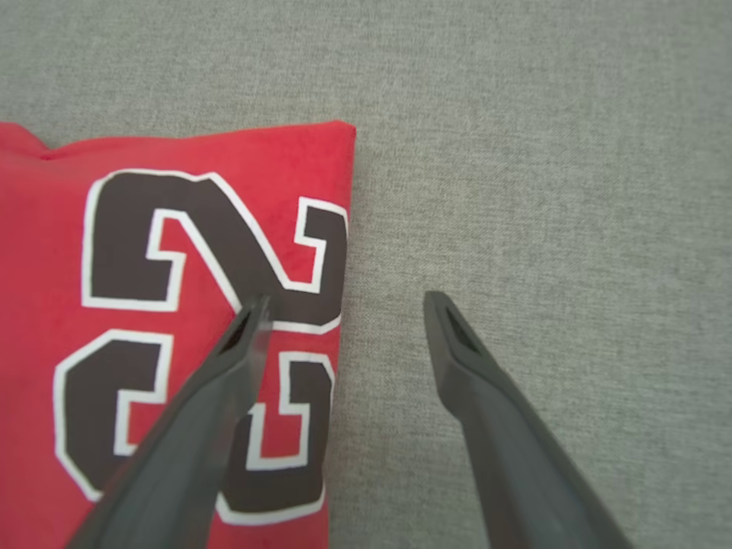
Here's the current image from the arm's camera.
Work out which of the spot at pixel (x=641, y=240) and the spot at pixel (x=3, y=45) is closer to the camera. the spot at pixel (x=641, y=240)
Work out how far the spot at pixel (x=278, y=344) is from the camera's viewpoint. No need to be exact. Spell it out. one hundred millimetres
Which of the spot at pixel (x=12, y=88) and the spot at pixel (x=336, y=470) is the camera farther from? the spot at pixel (x=12, y=88)
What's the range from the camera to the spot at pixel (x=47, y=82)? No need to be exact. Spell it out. one hundred fifty-six millimetres
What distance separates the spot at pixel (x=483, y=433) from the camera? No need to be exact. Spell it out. seventy-three millimetres
